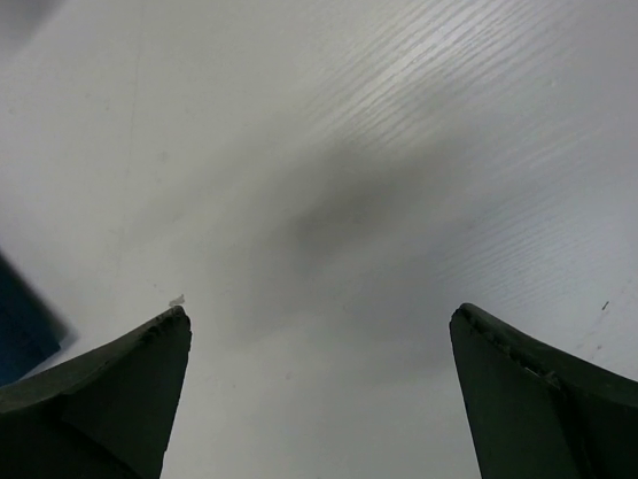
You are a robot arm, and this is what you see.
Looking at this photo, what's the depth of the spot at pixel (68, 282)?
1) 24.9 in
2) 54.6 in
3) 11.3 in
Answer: 3
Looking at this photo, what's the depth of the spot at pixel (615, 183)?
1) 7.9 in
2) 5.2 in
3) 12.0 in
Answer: 1
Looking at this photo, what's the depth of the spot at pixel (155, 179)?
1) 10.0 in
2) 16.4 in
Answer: 1
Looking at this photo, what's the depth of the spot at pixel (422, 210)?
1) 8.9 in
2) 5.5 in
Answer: 1
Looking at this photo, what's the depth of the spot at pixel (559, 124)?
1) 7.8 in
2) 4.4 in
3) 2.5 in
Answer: 1
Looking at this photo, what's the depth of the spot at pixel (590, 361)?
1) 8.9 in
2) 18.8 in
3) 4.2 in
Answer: 1
